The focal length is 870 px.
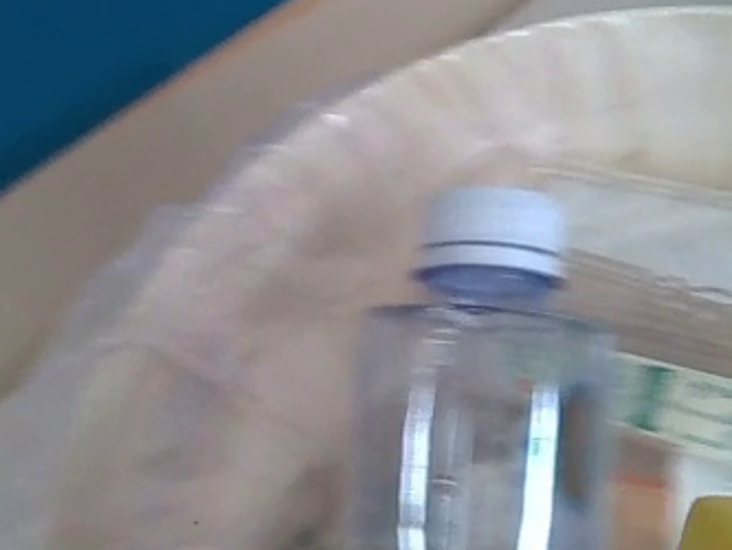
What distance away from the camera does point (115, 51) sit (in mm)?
417

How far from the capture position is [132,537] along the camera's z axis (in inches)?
7.49

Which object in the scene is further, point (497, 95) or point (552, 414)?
point (497, 95)

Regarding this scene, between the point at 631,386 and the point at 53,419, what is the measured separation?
135 mm

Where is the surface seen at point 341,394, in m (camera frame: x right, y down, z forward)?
(-0.008, 0.040, 0.291)

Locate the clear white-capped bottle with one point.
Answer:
(478,465)

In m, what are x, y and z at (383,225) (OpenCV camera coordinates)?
(0.005, -0.014, 0.246)

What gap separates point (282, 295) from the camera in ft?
0.77

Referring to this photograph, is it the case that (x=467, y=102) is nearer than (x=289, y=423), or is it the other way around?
(x=467, y=102)

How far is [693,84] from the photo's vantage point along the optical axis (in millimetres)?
229

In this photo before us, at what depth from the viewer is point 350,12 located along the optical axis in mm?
517

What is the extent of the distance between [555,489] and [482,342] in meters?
0.03

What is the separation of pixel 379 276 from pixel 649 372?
0.08 m

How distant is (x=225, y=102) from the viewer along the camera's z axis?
49.4 cm

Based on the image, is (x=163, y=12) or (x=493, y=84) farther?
(x=163, y=12)

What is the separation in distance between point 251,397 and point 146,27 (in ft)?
0.82

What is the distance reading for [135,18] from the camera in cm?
41.3

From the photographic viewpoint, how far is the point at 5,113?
397 mm
